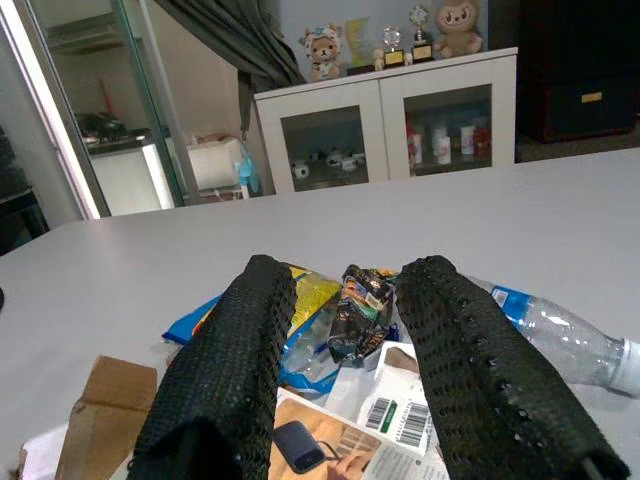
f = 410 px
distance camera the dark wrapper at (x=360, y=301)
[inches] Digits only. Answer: 13
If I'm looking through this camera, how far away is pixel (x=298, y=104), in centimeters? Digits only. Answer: 111
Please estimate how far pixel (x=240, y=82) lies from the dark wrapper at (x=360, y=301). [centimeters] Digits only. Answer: 127
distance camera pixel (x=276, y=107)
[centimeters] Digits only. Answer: 112
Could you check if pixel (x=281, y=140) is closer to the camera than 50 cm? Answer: no
